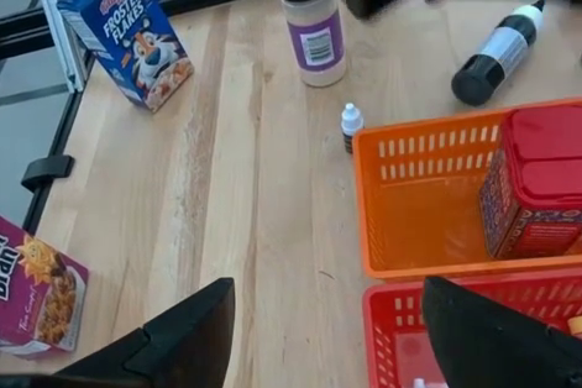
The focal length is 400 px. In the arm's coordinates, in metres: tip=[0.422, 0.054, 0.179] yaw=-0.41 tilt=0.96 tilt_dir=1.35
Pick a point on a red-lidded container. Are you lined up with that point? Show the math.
Red-lidded container: pixel (545, 176)
Spot straight below the gripper: (373, 382)
Gap right in the picture ≈ 0.102 m
Gap up in the picture ≈ 0.090 m
Picture right, in the arm's axes = (cos(yaw), sin(yaw)) = (cos(-0.41), sin(-0.41)) = (0.917, -0.399)
Picture up, in the arm's axes = (-sin(yaw), cos(yaw)) = (0.399, 0.917)
Move = gap right · picture right + gap up · picture up = 0.102 · (0.917, -0.399) + 0.090 · (0.399, 0.917) = (0.129, 0.042) m
Target = tip + move = (0.422, 0.054) + (0.129, 0.042) = (0.551, 0.096) m
Distance to move = √(0.129² + 0.042²) = 0.136 m
Lined up (within 0.02 m)? 0.136 ≥ 0.02, so no
